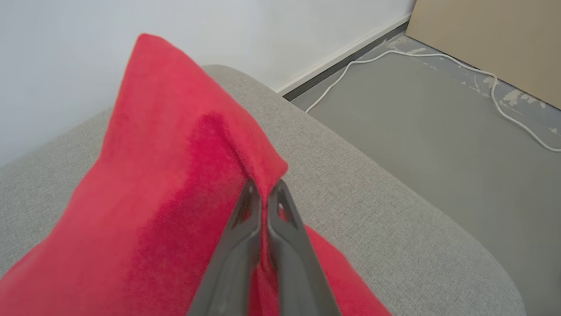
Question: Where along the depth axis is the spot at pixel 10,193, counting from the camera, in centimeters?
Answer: 27.4

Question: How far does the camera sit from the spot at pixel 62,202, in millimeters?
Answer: 263

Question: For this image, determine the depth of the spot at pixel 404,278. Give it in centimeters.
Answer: 22.2

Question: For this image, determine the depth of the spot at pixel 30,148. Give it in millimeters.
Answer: 441

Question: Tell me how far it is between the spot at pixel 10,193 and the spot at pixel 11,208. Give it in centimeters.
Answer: 2.3

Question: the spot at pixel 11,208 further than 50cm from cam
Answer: no

